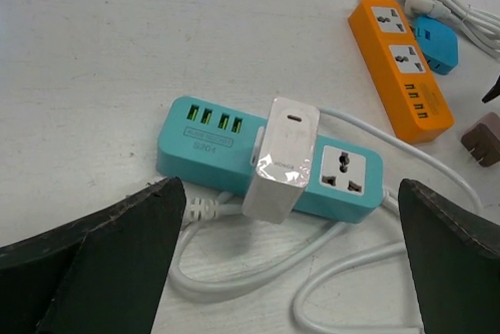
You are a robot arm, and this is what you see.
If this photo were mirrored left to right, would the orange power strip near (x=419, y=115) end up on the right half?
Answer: no
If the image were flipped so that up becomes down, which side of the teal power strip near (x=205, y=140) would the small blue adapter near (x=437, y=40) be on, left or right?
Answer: right
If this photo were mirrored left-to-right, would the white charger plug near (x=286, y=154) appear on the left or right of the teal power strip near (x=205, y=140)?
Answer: left
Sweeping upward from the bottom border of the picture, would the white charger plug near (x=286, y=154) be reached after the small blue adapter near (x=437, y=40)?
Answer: no
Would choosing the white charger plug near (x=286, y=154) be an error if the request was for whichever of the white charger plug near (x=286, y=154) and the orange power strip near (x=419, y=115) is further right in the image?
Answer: yes
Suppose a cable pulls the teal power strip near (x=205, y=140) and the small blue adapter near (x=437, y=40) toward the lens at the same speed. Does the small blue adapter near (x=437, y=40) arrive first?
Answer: no
